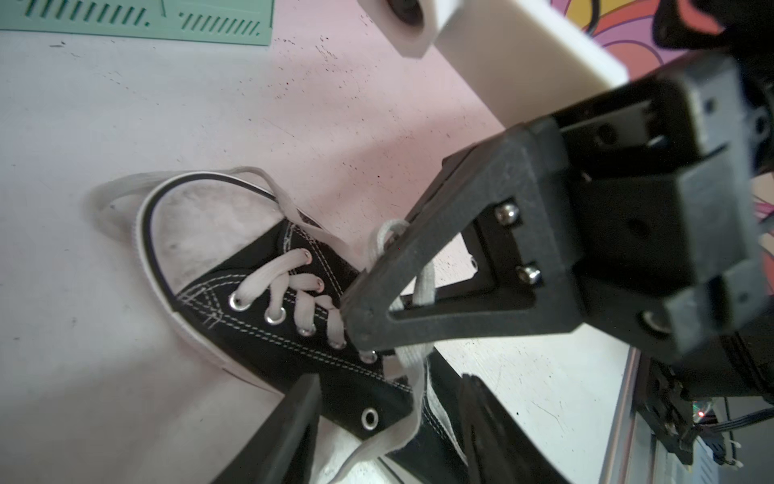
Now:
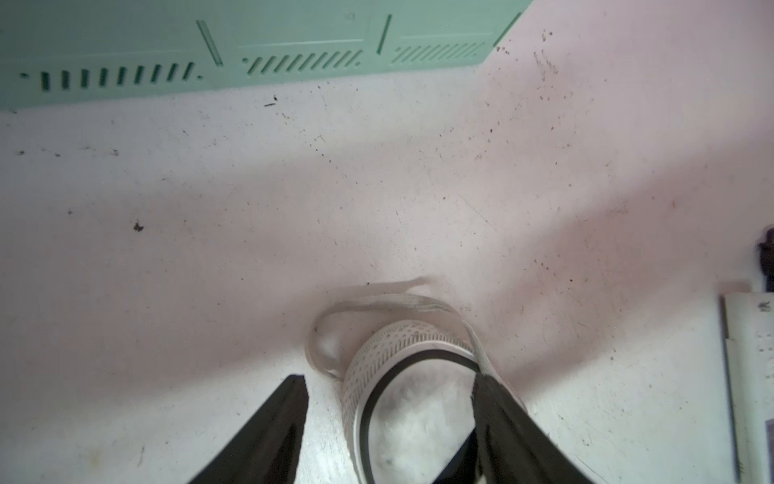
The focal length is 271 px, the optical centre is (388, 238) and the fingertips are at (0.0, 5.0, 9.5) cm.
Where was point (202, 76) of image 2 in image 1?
out of view
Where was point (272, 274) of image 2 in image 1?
[56, 162]
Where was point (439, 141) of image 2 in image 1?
[240, 85]
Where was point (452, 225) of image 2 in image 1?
[261, 137]
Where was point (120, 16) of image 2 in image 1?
out of view
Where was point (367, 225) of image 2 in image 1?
[170, 132]
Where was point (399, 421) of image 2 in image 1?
[182, 214]
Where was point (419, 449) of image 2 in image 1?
[207, 235]
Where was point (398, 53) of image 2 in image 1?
[183, 18]
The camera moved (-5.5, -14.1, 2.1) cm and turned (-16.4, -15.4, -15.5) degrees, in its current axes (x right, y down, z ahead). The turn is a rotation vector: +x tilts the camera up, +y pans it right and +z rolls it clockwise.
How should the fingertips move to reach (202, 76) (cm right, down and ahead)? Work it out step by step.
In image 1: out of view, so can't triangulate
Estimated depth ≈ 13.0 cm
Right of the camera ≈ -8.9 cm
Down from the camera ≈ -7.3 cm
Offset = (right, down, depth) - fingertips = (-8.9, -7.3, 13.0) - (0.0, 5.0, 9.5) = (-8.9, -12.3, 3.5) cm
Is that point where the fingertips would close? no
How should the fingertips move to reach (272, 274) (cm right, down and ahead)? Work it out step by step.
In image 1: (56, 162)
Lens distortion: small
Corrected for the turn = (56, 162) rotated by (16.4, 15.4, 15.5) degrees = (197, 27)
Parallax in y = 27 - 274 = -247 px
Pixels from centre = 27 - 238 = -211 px
Depth = (focal length * move down - pixels from centre * move ahead) / parallax = (271 * (-14.1) - (-211) * 2.1) / (-247) = (-3821.1 - (-443.1)) / (-247) = -3378 / (-247) = 13.7 cm
Right of the camera = (x - centre x) * depth / focal length = (272 - 388) * 13.7 / 271 = -5.9 cm
Down from the camera = (y - centre y) * depth / focal length = (274 - 238) * 13.7 / 271 = 1.8 cm
Offset = (right, down, depth) - fingertips = (-5.9, 1.8, 13.7) - (0.0, 5.0, 9.5) = (-5.9, -3.2, 4.2) cm
Is that point where the fingertips would close? no
